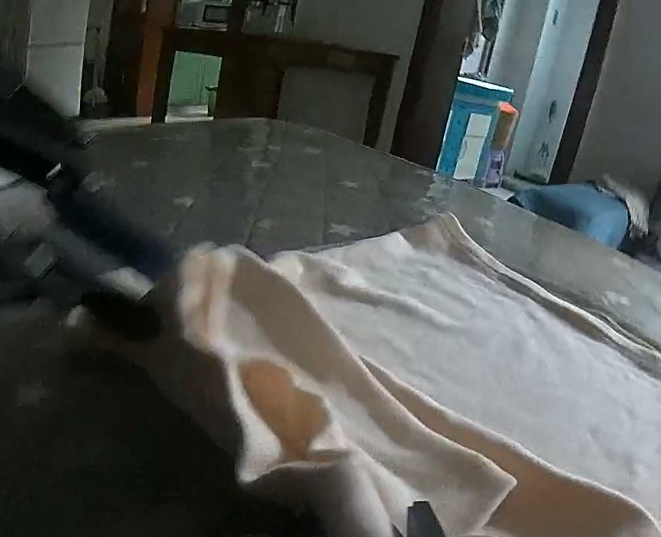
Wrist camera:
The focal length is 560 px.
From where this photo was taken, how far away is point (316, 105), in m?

~2.83 m

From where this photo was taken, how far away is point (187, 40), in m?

~2.38 m

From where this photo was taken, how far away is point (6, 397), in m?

~0.20 m

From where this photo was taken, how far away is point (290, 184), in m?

~0.55 m

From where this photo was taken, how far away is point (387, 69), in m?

~2.55 m

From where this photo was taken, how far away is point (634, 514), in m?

~0.16 m

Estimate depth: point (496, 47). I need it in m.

~4.12 m

